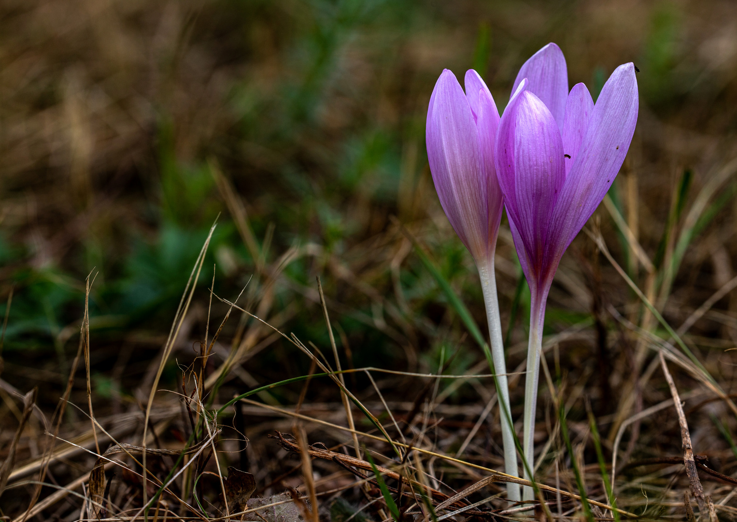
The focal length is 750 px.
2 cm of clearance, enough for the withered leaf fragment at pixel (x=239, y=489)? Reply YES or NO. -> YES
